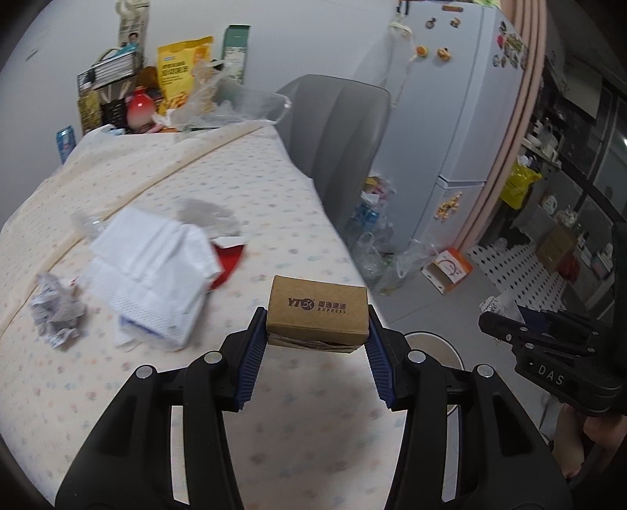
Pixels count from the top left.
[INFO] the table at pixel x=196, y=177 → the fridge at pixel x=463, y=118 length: 37.5 inches.
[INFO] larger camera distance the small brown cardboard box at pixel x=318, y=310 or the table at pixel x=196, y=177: The table.
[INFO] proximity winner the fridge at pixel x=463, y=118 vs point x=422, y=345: Point x=422, y=345.
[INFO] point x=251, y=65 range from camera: 30.0 inches.
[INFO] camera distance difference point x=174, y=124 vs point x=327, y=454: 9.4 inches.
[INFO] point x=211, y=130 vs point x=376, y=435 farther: Point x=211, y=130.
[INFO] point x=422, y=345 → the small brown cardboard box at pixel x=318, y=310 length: 23.5 inches.
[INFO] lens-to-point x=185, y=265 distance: 6.5 inches.
